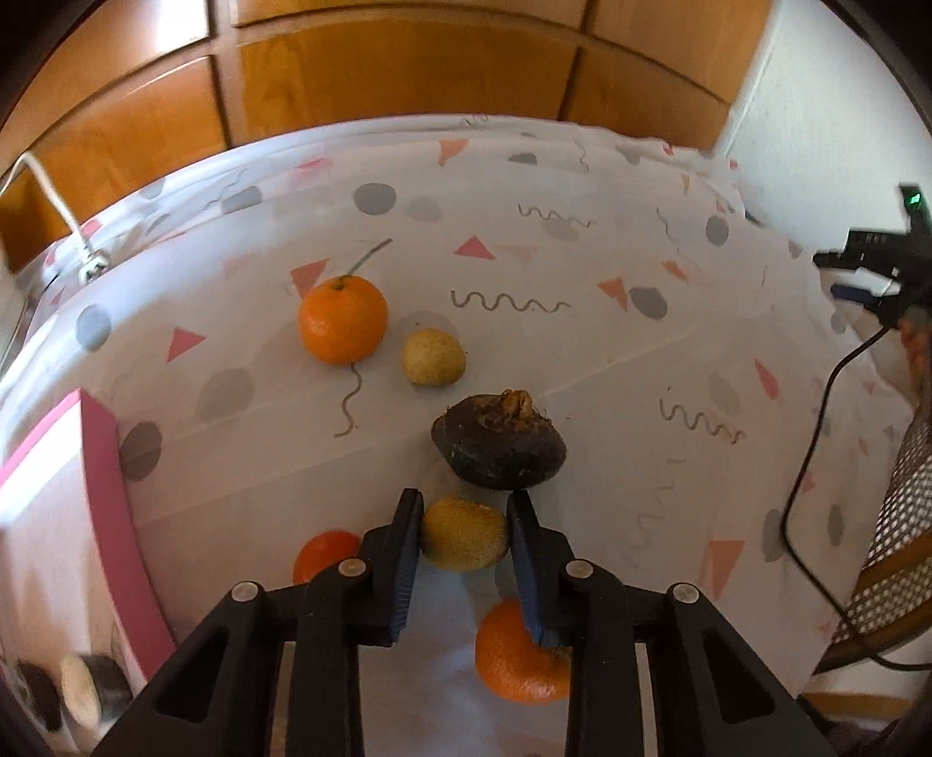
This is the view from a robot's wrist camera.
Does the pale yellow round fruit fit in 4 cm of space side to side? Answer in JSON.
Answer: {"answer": true}
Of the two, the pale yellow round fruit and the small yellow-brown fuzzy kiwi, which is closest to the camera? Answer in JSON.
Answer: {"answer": "small yellow-brown fuzzy kiwi"}
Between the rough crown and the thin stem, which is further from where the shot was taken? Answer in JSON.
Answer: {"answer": "thin stem"}
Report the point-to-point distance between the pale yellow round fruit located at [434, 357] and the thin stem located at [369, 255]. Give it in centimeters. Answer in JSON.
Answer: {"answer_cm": 10.2}
